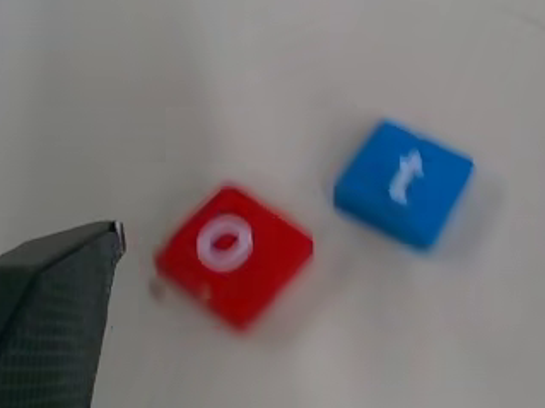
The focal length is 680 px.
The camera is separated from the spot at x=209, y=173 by 21.0cm.
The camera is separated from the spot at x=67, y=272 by 8.4cm.
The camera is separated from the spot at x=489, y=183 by 20.7cm.
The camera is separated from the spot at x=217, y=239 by 19.5cm.
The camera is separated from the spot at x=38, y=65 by 23.9cm.
